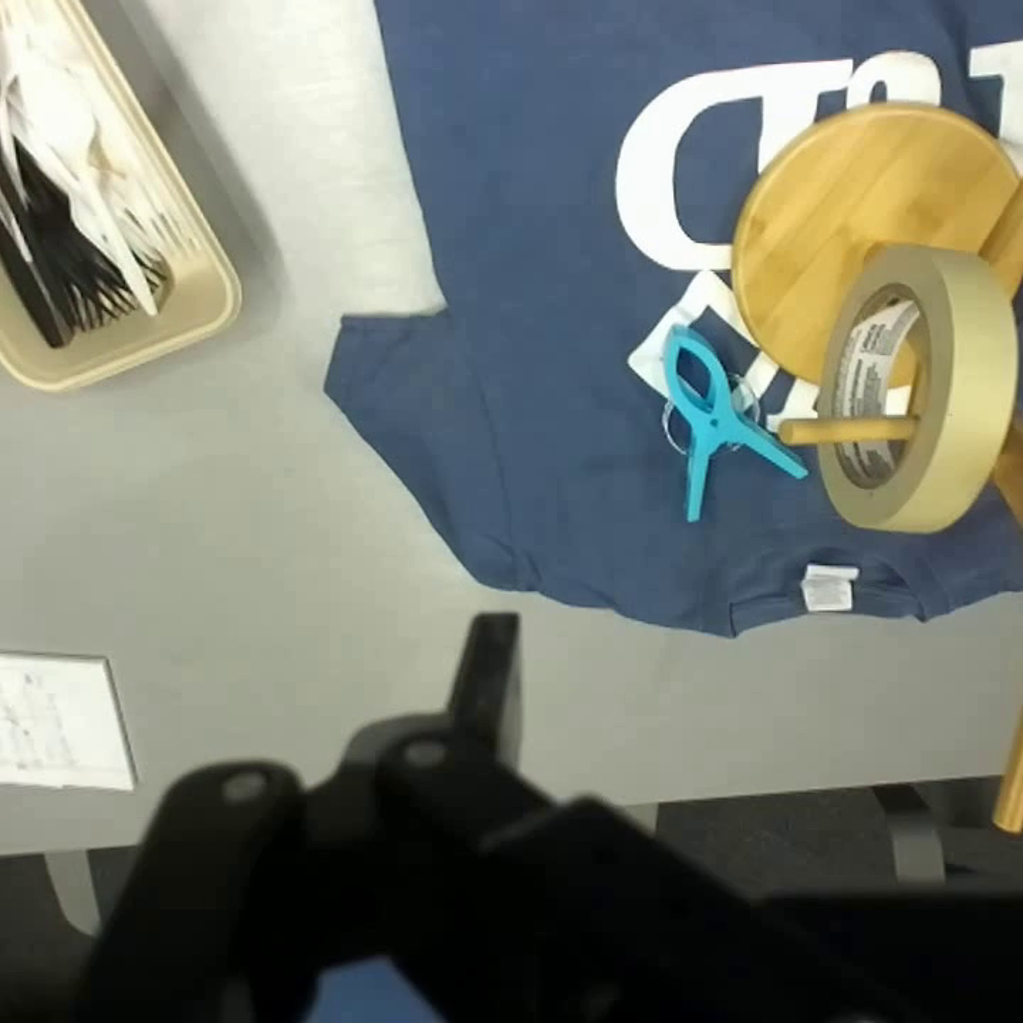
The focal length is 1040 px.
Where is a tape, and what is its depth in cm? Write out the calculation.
Position in the image: (928, 296)
Edge pixels: (898, 530), (936, 249)
Span in pixels = √((936 - 898)² + (530 - 249)²) = 284 px
Actual span ≈ 10.8 cm
Distance = focal length × actual span / span in pixels = 1040 × 10.8 / 284 = 39.5 cm
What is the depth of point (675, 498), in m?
0.676
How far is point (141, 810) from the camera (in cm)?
84.4
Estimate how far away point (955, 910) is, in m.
0.094
